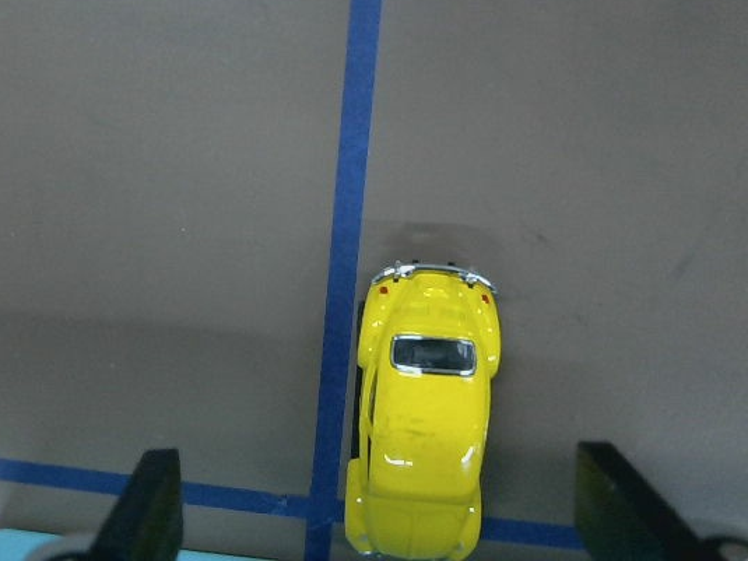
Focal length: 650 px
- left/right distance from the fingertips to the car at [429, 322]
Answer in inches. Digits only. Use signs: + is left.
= -0.8
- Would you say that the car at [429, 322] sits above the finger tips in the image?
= yes
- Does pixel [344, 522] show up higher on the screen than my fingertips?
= no
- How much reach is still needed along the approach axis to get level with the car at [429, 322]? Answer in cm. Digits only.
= 4.5
